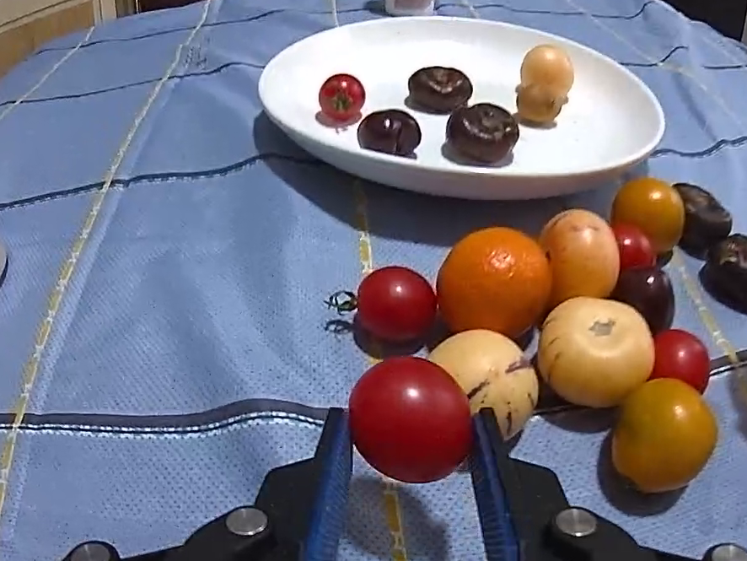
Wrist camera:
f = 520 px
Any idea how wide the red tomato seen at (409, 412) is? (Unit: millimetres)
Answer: 28
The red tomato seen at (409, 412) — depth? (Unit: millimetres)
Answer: 111
